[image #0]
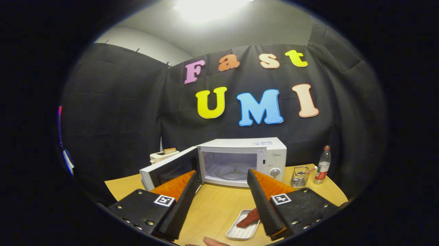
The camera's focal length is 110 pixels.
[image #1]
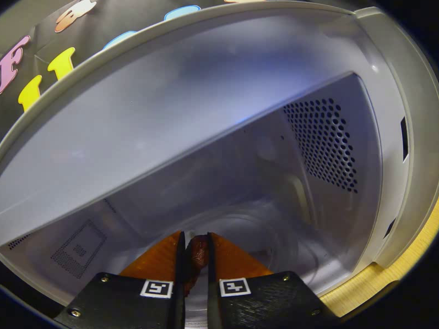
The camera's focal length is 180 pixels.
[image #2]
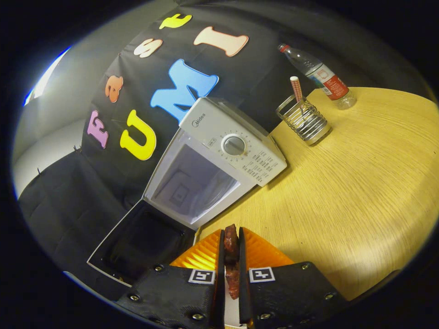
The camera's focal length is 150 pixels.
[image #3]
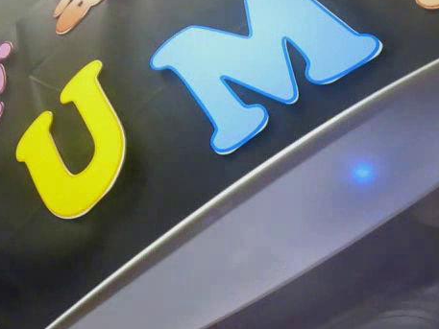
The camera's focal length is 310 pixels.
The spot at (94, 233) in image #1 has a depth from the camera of 23.3 cm.
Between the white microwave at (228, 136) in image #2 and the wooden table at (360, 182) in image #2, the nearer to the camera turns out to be the wooden table.
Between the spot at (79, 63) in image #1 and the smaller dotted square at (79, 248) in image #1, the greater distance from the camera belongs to the spot at (79, 63) in image #1.
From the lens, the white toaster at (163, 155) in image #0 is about 61.8 cm away.
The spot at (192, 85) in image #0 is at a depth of 107.5 cm.
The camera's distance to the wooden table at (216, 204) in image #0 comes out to 34.5 cm.
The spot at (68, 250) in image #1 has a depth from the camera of 16.1 cm.
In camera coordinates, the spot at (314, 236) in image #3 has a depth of 7.6 cm.
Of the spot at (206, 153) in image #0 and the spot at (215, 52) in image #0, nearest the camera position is the spot at (206, 153) in image #0.
